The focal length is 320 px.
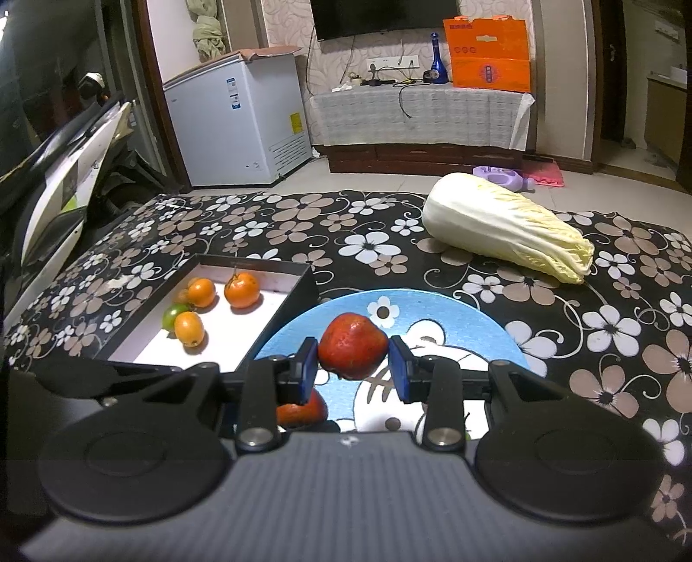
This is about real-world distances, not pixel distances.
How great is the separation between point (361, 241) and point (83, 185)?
1.16 meters

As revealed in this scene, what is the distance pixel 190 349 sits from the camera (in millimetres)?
293

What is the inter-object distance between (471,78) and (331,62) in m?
1.03

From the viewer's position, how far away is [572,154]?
160.1 cm

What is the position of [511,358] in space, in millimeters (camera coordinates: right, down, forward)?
(115, 66, 203)

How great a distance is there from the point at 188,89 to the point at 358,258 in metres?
2.05

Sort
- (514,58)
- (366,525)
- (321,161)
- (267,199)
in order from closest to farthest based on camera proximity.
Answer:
(366,525) → (267,199) → (514,58) → (321,161)

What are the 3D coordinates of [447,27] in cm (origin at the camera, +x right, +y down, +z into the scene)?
(46.5, -115.0, 118.7)

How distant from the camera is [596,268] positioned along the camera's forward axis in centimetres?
30.1

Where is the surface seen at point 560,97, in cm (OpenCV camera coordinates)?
(125.3, -101.4, 142.8)

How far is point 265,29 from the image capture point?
184.9 cm

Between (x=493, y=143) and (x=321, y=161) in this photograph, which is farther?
(x=321, y=161)

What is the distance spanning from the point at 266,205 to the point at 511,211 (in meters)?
0.42

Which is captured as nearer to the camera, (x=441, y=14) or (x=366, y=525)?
(x=366, y=525)

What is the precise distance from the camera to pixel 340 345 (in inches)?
5.32

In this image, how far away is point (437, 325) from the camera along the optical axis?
26.0cm

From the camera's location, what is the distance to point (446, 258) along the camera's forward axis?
14.28 inches

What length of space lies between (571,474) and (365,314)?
0.794ft

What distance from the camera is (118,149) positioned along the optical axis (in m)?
1.04

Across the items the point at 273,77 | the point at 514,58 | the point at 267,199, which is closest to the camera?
the point at 267,199

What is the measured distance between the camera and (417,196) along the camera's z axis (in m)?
0.50

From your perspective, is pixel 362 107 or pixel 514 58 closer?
pixel 514 58

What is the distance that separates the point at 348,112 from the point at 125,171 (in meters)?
1.22
